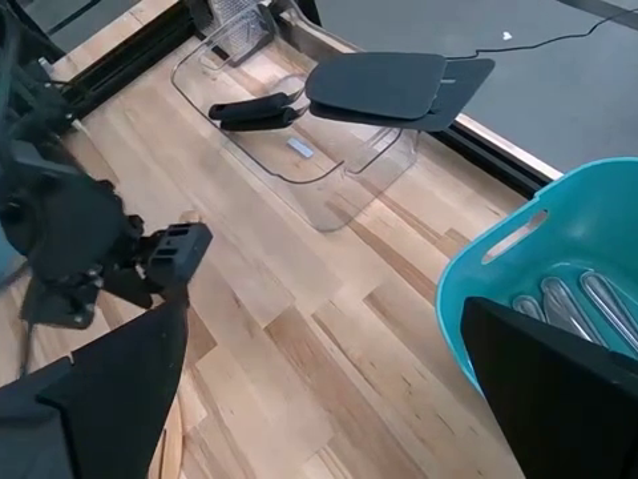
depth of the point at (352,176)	48.7cm.
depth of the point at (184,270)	32.6cm.
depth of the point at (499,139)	45.5cm.
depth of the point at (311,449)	36.4cm.
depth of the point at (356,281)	42.8cm.
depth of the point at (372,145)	50.1cm.
